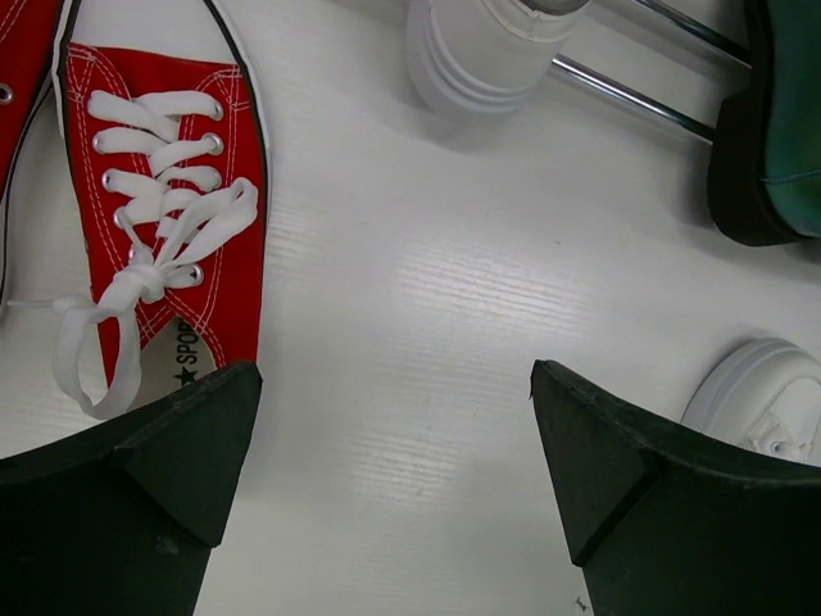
Is the right half of the image free of the white sneaker at (757,403)? no
Panning a tight window horizontally from the white shoe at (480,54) toward the white sneaker at (757,403): is that a pan to the right or left? right
Hauling the white shoe over to the red sneaker at (163,125), which side of the white shoe is the trailing side, left or right? right
Counting pixel columns from the left edge, does the red sneaker at (163,125) come before the middle column? yes
